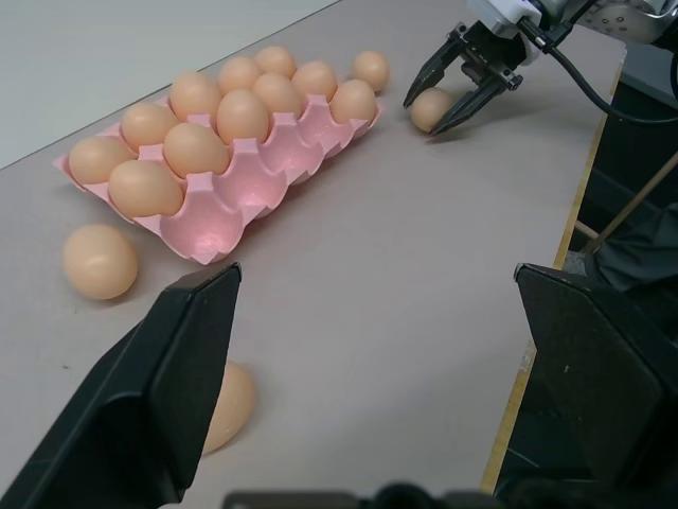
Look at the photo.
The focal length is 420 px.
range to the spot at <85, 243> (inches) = 9
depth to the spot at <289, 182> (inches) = 11
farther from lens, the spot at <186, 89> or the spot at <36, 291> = spot at <186, 89>
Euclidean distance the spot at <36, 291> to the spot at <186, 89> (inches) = 7
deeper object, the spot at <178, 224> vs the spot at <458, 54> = spot at <458, 54>
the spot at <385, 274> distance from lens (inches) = 11
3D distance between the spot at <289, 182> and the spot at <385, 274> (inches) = 3
